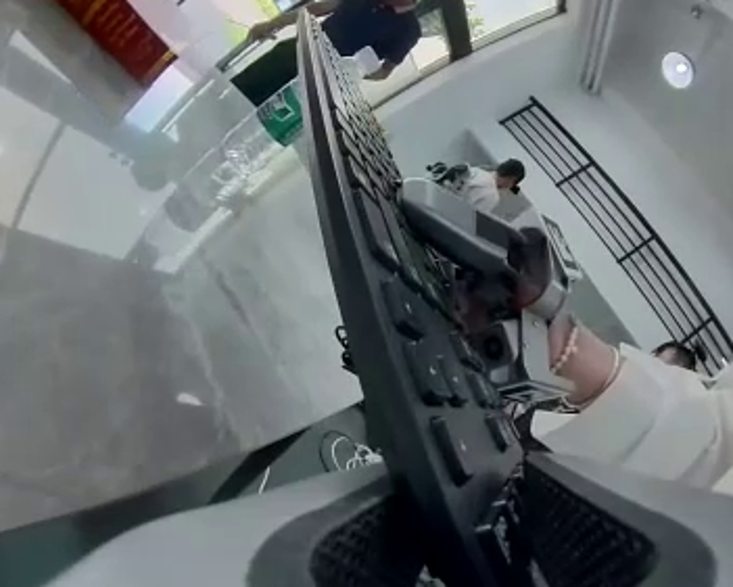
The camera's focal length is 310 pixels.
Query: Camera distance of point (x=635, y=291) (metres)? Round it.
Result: 3.48 metres
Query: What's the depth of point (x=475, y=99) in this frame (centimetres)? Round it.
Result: 387 centimetres
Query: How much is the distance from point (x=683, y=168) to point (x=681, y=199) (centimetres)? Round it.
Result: 59 centimetres
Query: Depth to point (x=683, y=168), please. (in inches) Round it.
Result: 127 inches
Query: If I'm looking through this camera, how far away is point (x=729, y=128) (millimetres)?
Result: 2165 millimetres
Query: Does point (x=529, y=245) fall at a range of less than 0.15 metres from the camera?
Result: No
